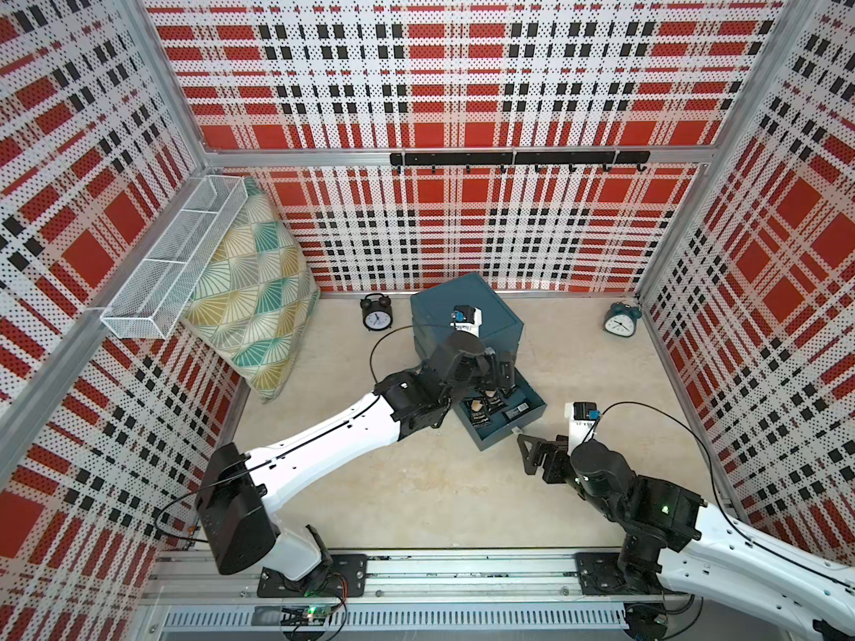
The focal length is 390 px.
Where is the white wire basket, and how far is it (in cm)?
(156, 295), 70.8 cm
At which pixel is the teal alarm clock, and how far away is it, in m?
(622, 318), 1.092 m
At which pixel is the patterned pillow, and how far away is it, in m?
(251, 303), 0.869 m
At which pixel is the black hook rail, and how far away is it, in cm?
(572, 158), 90.3 cm
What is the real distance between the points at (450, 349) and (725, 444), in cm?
81.3
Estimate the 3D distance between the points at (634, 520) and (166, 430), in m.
0.878
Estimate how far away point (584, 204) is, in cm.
105.4
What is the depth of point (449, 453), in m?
0.916
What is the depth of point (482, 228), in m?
1.121
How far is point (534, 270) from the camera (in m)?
1.248
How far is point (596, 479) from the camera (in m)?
0.547
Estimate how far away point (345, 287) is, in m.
1.291
